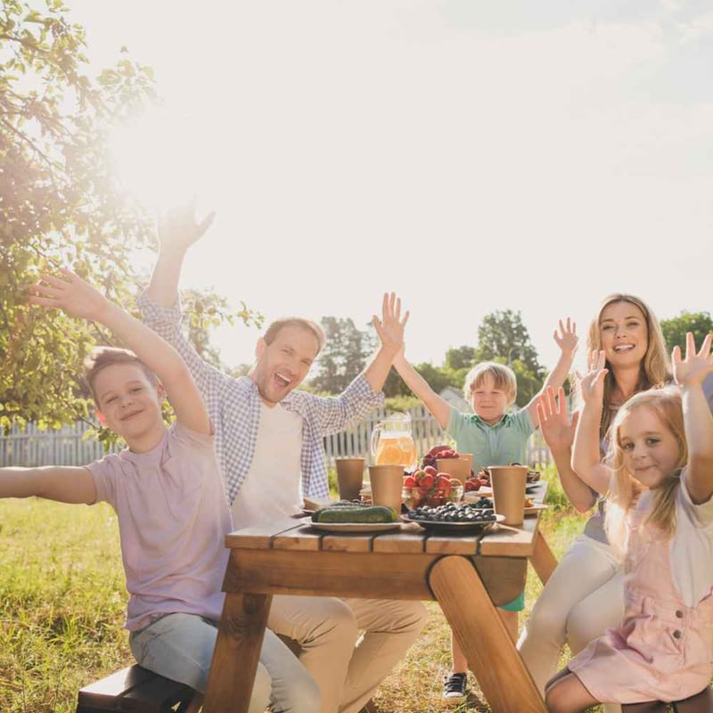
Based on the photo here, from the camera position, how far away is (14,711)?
132 inches

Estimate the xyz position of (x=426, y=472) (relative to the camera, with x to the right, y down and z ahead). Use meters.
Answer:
(0.23, 0.39, 2.59)

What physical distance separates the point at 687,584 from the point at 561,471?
909mm

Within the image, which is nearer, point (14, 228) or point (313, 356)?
point (313, 356)

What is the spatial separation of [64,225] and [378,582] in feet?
10.6

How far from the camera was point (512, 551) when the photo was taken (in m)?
1.86

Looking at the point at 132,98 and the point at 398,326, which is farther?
the point at 132,98

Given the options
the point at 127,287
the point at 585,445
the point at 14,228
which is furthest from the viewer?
the point at 127,287

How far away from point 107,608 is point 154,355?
10.7ft

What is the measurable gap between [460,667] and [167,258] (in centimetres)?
236

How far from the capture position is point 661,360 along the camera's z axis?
3295mm

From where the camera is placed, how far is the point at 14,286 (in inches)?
146

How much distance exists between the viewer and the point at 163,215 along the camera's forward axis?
2.46 m

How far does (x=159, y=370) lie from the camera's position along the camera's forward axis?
87.6 inches

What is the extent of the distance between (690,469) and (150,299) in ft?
5.69

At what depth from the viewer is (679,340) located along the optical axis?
64938mm

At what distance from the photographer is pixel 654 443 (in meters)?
2.40

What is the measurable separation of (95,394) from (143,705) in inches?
36.6

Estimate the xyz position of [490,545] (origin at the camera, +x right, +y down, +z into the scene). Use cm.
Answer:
(32, 45, 187)

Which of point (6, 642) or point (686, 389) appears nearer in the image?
point (686, 389)

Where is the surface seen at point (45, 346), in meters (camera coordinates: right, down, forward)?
(-1.68, -0.06, 4.23)

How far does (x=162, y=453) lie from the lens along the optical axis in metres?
2.44

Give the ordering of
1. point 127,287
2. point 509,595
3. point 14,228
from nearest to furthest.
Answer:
point 509,595, point 14,228, point 127,287
